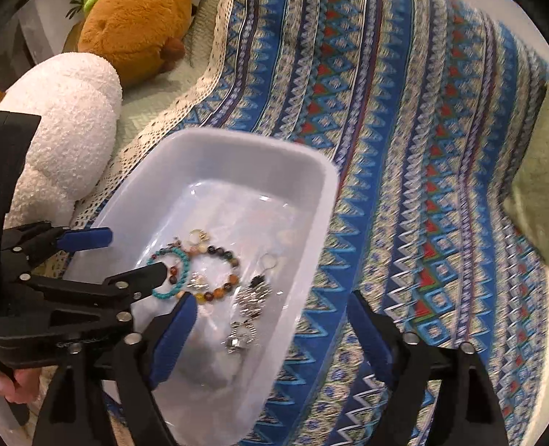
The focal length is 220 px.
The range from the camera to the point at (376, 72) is 0.27 m.
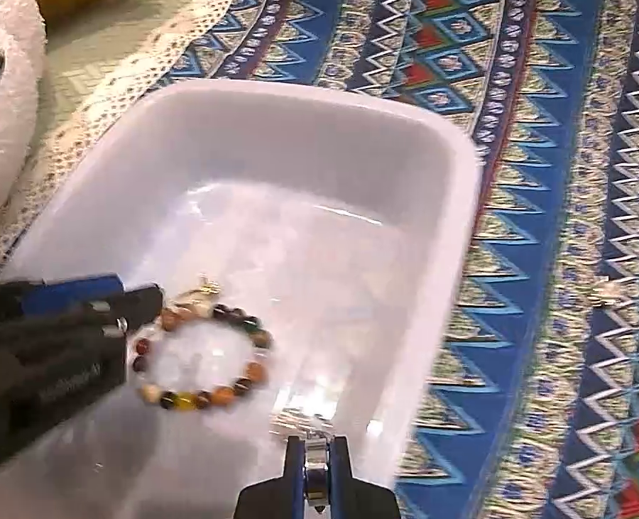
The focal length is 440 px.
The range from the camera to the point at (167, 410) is 0.21 m.
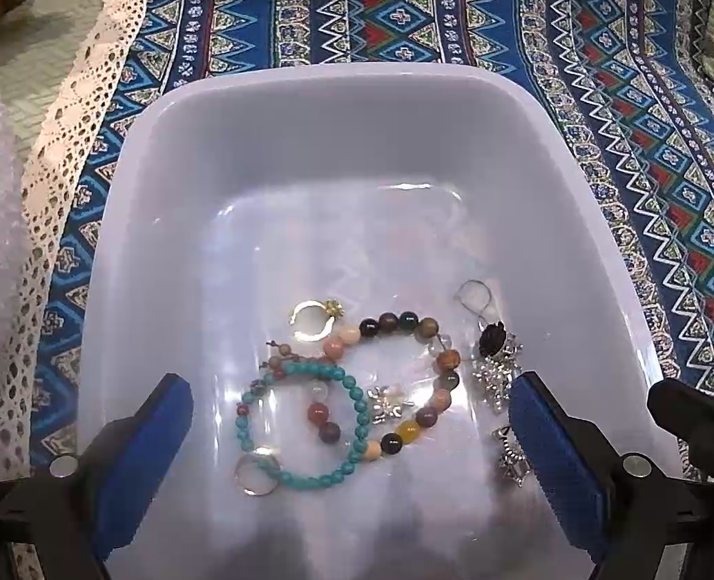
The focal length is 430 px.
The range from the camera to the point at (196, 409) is 0.18 m.
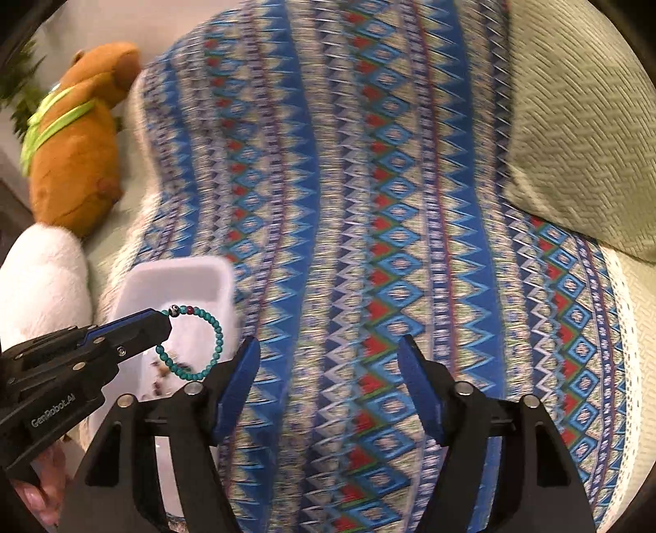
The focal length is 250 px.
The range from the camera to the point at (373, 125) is 0.28 m.
